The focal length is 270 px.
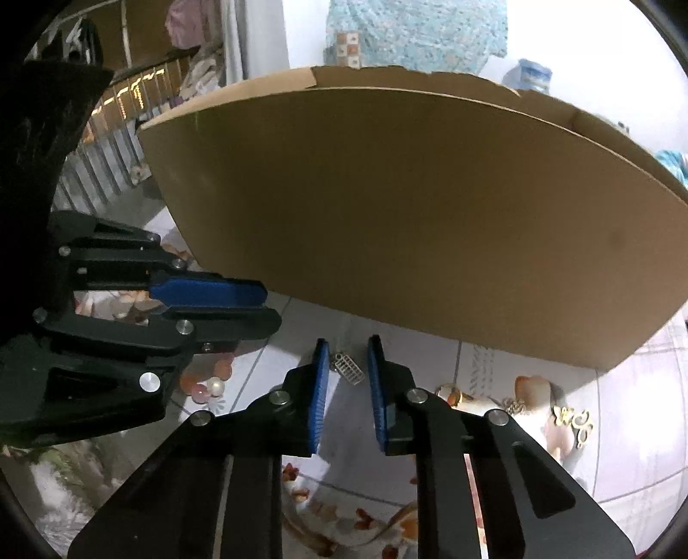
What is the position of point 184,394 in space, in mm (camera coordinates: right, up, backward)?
(-106, -71, -132)

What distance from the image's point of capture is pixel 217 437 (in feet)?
0.208

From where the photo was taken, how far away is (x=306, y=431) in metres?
0.072

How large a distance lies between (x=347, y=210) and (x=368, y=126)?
0.037 m

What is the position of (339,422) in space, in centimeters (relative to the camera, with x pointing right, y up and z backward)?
(-0.7, -7.4, -12.5)

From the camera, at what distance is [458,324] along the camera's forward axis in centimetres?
13.8

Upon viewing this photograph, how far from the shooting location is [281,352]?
153mm

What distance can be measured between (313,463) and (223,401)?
6.4cm

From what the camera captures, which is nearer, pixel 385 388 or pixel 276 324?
pixel 385 388

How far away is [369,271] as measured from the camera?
128 millimetres

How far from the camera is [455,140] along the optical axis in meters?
0.065

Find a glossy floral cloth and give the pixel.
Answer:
(624, 452)

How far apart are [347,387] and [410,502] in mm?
74

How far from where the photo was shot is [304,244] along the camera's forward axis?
129 millimetres

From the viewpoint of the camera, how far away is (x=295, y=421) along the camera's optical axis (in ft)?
0.256

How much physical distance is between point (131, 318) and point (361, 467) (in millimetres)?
210

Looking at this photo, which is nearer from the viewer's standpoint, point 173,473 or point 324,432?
point 173,473

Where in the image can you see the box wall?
[409,224]

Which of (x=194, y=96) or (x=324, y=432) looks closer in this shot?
(x=324, y=432)
